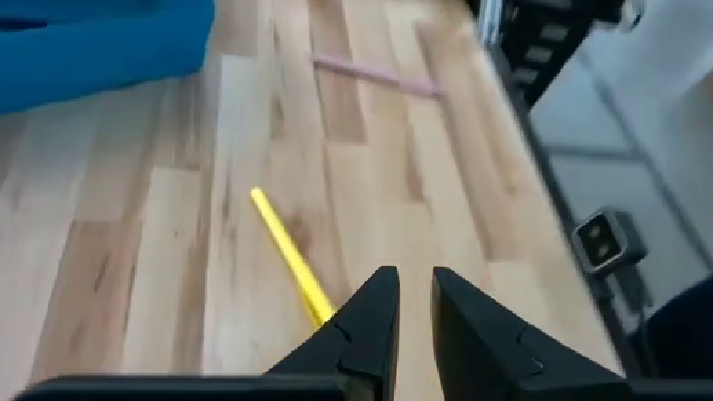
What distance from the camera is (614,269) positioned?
1.181 ft

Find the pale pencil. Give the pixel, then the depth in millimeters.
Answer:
(378, 75), 481 millimeters

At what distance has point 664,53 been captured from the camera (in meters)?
2.83

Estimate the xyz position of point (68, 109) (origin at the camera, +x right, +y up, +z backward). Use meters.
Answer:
(-0.223, 0.070, -0.357)

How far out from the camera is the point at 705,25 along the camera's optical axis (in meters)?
3.27

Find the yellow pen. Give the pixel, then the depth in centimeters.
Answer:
[288, 256], 32.4 centimeters

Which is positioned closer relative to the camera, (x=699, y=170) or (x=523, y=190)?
(x=523, y=190)

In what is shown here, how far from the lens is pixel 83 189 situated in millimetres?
321

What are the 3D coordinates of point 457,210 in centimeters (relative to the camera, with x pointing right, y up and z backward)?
(9.1, -0.9, -39.8)

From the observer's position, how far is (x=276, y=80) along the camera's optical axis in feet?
1.43

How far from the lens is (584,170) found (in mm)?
1909

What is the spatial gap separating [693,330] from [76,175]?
4.751 ft

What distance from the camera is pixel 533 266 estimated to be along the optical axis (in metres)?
0.38

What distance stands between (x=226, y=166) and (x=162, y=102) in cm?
8.4

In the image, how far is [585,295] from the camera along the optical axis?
1.237 ft

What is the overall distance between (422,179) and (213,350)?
0.23 meters

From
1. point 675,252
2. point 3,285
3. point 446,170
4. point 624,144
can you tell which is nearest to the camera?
point 3,285

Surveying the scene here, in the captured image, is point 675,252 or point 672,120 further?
point 672,120

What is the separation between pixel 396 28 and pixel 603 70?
95.25 inches
